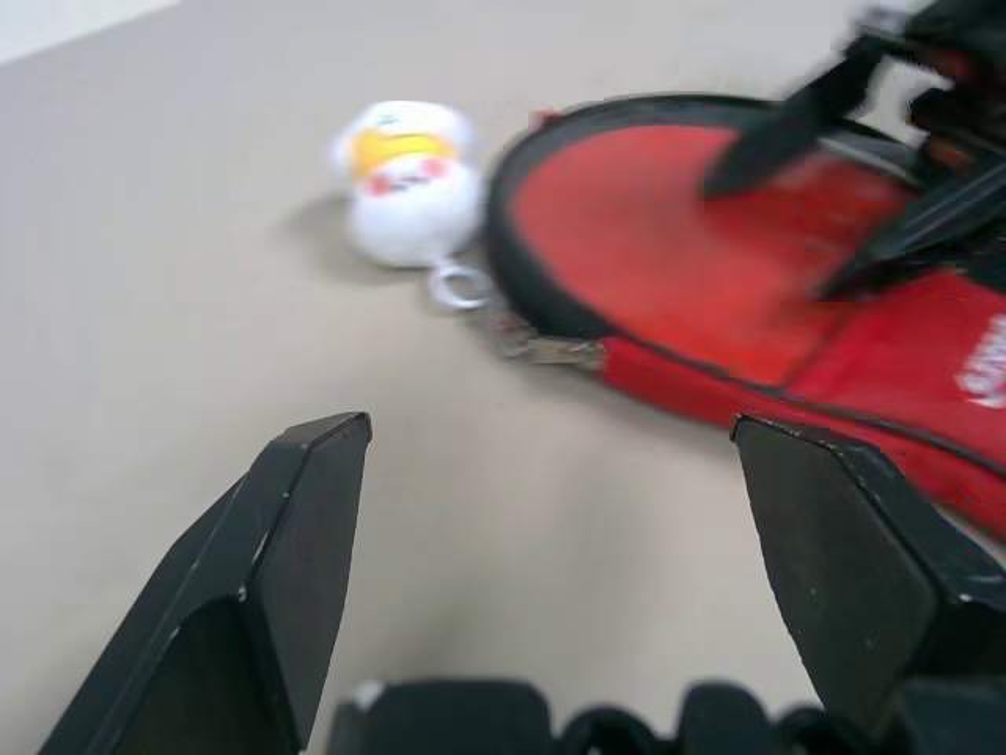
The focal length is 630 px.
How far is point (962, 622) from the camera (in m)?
0.058
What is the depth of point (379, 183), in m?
0.215
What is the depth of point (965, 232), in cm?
16.3
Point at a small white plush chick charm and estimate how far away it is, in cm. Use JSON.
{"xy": [400, 158], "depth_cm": 21.6}
